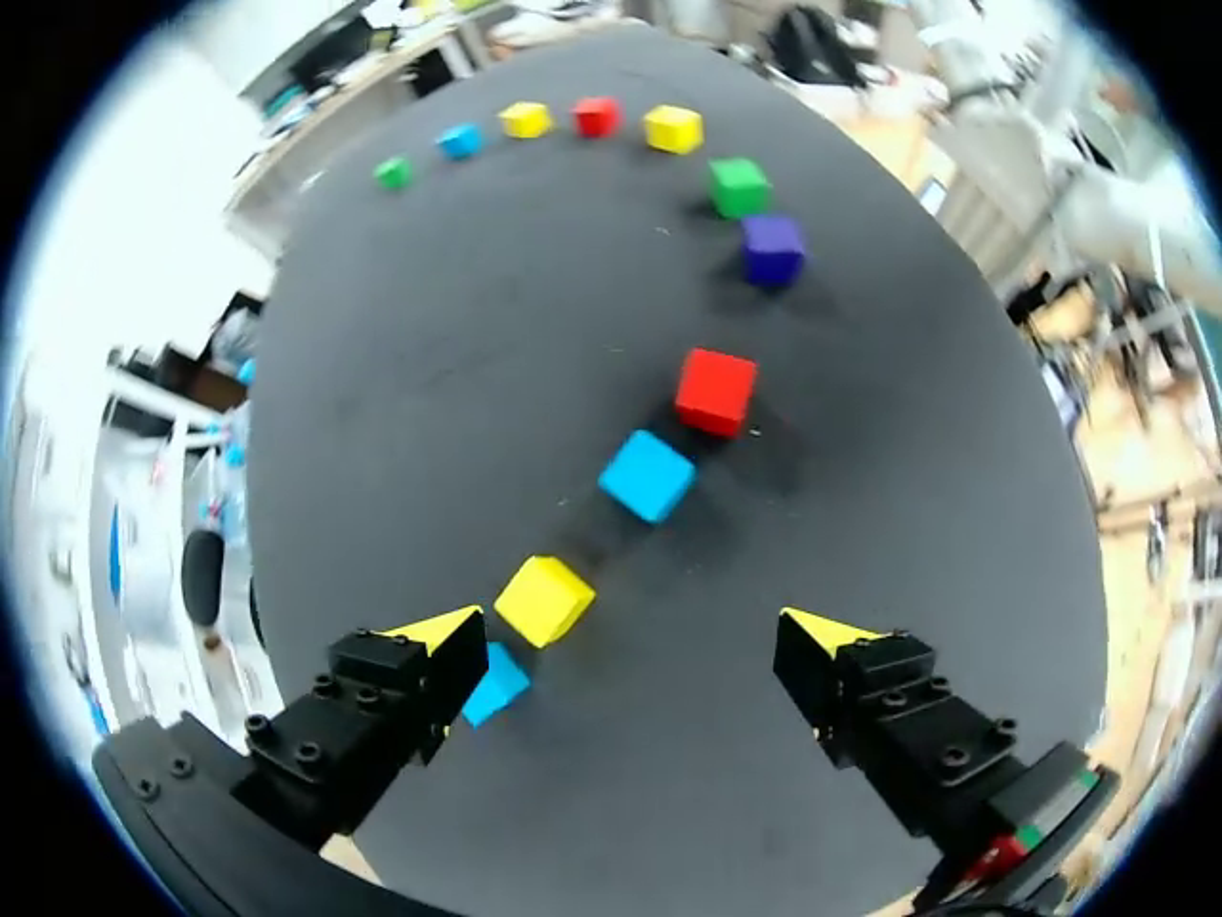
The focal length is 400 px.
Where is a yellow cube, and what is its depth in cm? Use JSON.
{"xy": [545, 597], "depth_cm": 16.8}
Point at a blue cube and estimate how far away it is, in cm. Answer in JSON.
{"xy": [646, 476], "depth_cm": 17.0}
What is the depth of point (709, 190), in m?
0.239
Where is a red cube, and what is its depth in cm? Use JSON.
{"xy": [715, 381], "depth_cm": 17.4}
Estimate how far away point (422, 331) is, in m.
0.254
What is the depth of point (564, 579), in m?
0.178
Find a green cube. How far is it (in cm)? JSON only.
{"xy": [739, 182], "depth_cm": 20.1}
